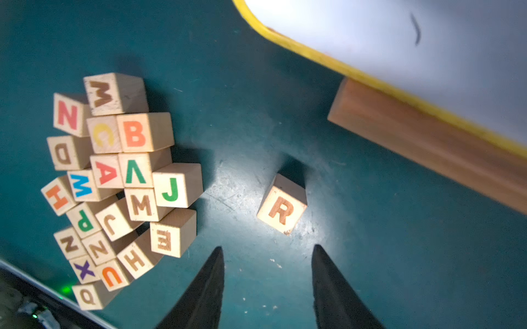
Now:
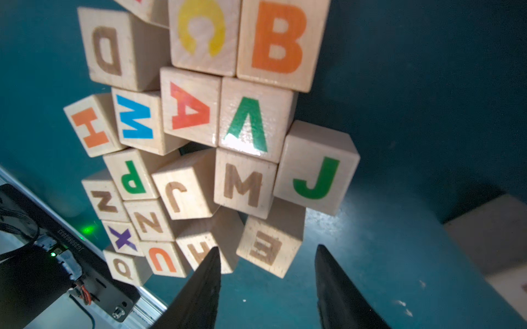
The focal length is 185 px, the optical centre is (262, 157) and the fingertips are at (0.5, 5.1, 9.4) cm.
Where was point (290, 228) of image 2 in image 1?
[175, 223]
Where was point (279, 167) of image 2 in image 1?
[154, 189]
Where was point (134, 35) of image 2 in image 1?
[75, 144]
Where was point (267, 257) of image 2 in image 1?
[167, 246]
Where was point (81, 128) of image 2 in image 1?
[52, 199]
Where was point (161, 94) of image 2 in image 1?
[92, 168]
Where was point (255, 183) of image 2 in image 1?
[146, 201]
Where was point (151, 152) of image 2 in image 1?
[93, 201]
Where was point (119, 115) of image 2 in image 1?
[72, 184]
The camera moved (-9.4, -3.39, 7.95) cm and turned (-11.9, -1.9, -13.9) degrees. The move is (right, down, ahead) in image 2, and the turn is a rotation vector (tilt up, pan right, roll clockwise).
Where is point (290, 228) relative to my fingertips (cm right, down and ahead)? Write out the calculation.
In image 1: (175, 223)
Lens distortion: small
Without the rotation = (175, 223) rotated by (11.9, 1.9, 13.9) degrees = (177, 161)
Shift in x = 177 − 290 = -113 px
Pixels from centre = 177 − 262 = -85 px
Depth = (focal length × move right − pixels from centre × move ahead) ÷ shift = (185 × (-9.4) − (-85) × 7.95) ÷ (-113) = (-1739 − (-675.75)) ÷ (-113) = -1063.25 ÷ (-113) = 9.4 cm
Right of the camera ≈ 1.4 cm
Down from the camera ≈ 3.4 cm
From the fingertips = (right, down, depth) − fingertips = (1.4, 3.4, 9.4) − (0.5, 5.1, 9.4) = (0.9, -1.7, 0.0) cm
Between the fingers? maybe
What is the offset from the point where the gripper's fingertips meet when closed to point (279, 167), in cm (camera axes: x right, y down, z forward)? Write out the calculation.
In image 1: (154, 189)
Lens distortion: small
Without the rotation = (154, 189) rotated by (11.9, 1.9, 13.9) degrees = (162, 125)
Shift in x = 162 − 279 = -117 px
Pixels from centre = 162 − 262 = -100 px
Depth = (focal length × move right − pixels from centre × move ahead) ÷ shift = (185 × (-9.4) − (-100) × 7.95) ÷ (-117) = (-1739 − (-795)) ÷ (-117) = -944 ÷ (-117) = 8.1 cm
Right of the camera = (x − centre x) × depth ÷ focal length = (279 − 262) × 8.1 ÷ 185 = 0.7 cm
Down from the camera = (y − centre y) × depth ÷ focal length = (167 − 157) × 8.1 ÷ 185 = 0.4 cm
From the fingertips = (right, down, depth) − fingertips = (0.7, 0.4, 8.1) − (0.5, 5.1, 9.4) = (0.2, -4.7, -1.3) cm
Between the fingers? no
